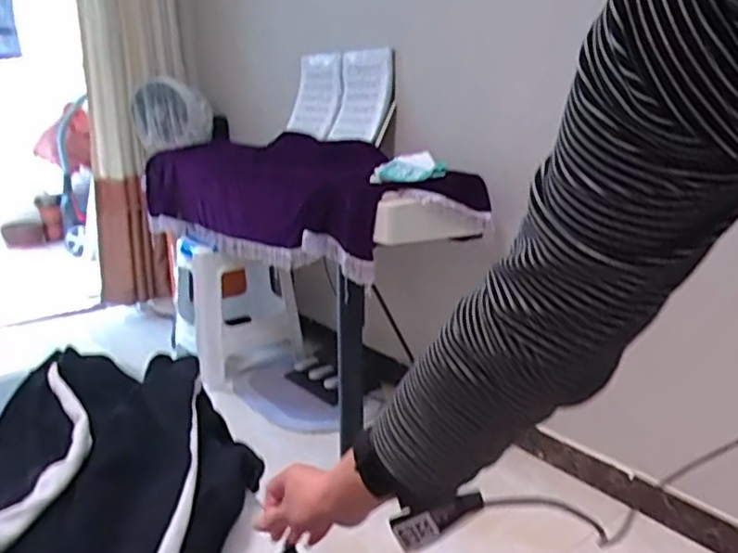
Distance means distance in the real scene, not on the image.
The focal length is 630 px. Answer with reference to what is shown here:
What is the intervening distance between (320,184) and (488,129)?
1.898 feet

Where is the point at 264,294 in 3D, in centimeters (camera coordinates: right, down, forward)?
(-36.7, 6.4, 223.0)

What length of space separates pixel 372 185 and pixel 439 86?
23.18 inches

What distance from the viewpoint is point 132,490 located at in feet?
2.19

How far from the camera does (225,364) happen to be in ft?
6.88

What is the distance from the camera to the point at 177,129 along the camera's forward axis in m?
2.39

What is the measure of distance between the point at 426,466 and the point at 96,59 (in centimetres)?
223.9

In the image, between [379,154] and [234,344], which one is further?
[234,344]

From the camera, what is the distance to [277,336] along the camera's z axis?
7.276 ft

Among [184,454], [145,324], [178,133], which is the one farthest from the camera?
[145,324]

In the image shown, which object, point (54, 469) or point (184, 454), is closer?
point (54, 469)

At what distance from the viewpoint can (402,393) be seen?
464 mm

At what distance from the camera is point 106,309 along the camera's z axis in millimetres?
2704

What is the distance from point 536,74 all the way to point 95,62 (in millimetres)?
1482

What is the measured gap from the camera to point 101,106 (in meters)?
2.24

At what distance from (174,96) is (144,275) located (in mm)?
721

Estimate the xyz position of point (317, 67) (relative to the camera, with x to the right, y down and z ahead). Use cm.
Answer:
(-17.4, -70.7, 214.2)

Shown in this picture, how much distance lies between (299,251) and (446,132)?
64.9cm

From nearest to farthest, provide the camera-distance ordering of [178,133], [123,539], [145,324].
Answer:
[123,539]
[178,133]
[145,324]

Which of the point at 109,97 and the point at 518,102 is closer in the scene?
the point at 518,102

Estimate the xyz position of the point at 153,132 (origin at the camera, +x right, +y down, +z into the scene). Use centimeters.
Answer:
(-79.8, -53.4, 234.5)

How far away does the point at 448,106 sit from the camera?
6.362ft

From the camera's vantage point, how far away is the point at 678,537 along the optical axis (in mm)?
1408
